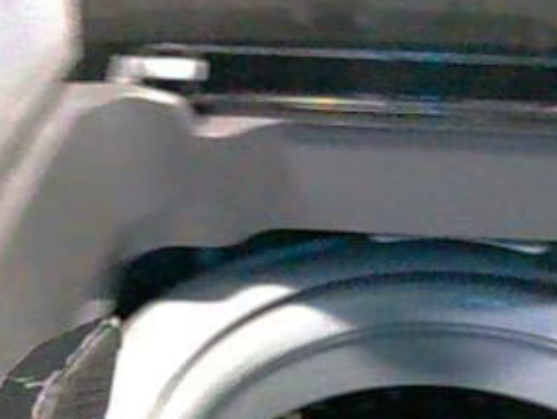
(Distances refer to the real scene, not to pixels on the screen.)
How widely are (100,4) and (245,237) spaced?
150 millimetres

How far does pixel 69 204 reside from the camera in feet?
1.194

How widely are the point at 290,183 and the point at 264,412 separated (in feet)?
0.538

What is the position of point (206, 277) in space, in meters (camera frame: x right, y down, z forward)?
(-0.044, 0.041, 0.482)

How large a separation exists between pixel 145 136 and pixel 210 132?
0.113 feet

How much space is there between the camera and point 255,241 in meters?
0.501

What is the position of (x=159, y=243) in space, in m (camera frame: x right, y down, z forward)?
(-0.065, 0.019, 0.436)

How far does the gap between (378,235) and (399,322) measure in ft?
0.265

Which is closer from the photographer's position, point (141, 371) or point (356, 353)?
point (141, 371)

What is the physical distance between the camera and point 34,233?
32.6 centimetres

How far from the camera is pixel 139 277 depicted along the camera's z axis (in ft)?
1.464

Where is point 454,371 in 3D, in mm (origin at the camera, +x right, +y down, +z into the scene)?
(119, 110, 541)

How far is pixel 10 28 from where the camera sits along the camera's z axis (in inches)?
23.96

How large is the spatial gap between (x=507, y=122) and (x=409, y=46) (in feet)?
0.219

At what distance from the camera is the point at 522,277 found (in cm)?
51.7

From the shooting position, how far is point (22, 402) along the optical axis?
3.18 inches

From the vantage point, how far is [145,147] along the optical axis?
1.357ft

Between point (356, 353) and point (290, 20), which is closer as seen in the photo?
point (290, 20)

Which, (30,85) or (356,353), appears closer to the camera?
(30,85)

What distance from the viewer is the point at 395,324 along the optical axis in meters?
0.530

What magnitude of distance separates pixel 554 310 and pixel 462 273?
63 mm
